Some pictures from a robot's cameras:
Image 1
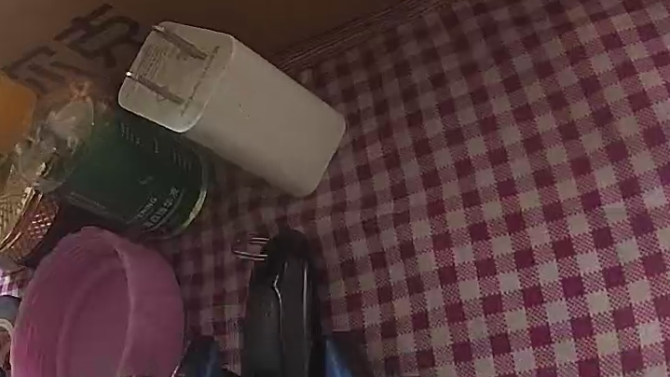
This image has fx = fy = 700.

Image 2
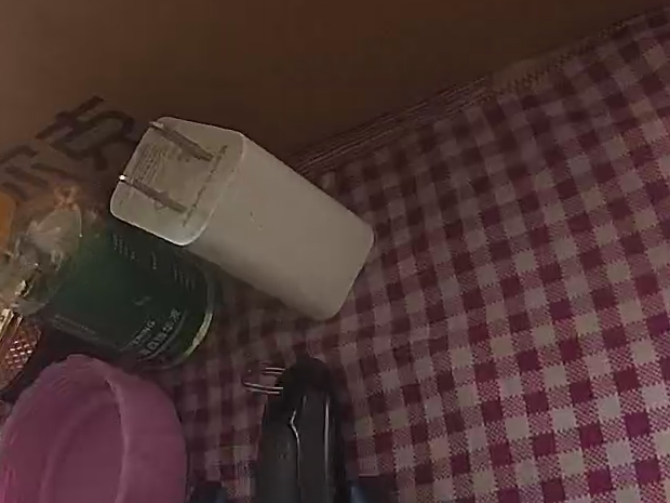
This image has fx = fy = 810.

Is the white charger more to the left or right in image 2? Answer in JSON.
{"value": "left"}

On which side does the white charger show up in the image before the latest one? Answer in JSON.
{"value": "left"}

